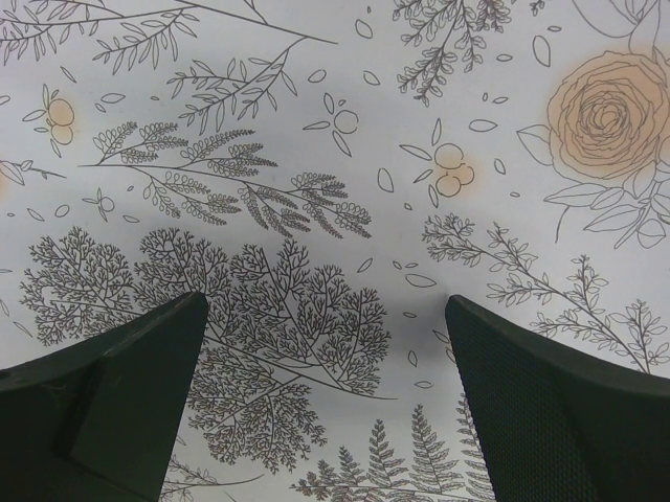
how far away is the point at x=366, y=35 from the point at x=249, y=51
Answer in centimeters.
4.0
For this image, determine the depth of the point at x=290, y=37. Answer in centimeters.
13.5
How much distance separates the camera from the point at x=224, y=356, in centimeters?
16.9
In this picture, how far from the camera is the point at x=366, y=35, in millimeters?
132
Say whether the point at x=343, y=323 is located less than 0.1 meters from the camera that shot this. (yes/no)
No.
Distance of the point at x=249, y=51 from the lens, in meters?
0.138
